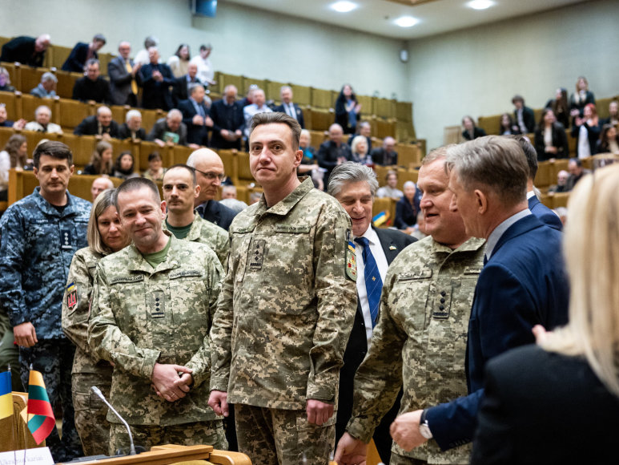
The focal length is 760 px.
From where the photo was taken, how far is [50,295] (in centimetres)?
346

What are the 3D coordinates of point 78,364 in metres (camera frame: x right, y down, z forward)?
(-0.93, 0.53, 3.05)

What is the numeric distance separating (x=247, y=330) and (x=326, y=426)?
0.37 meters

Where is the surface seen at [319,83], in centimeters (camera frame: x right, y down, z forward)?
(21, -307, 1571)

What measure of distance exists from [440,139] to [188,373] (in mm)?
14361

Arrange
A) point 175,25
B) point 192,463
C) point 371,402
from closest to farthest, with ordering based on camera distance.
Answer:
1. point 192,463
2. point 371,402
3. point 175,25

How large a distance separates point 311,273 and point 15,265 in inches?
68.4

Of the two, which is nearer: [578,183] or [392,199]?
[578,183]

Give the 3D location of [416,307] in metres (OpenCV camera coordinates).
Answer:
(0.28, 0.20, 2.03)

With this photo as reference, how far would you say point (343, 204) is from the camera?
3.14m

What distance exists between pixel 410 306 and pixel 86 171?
19.5ft

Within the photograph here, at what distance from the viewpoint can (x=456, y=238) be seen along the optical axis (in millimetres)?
2123

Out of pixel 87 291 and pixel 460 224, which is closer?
pixel 460 224

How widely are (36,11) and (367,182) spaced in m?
10.7

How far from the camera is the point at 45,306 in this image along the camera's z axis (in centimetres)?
344

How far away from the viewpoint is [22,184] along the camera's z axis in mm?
6499

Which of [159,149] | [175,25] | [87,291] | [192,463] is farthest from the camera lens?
[175,25]

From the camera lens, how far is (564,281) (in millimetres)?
1529

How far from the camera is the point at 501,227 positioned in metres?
1.65

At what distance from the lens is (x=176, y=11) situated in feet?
44.9

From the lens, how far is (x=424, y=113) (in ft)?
54.7

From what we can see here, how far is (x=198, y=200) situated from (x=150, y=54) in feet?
22.9
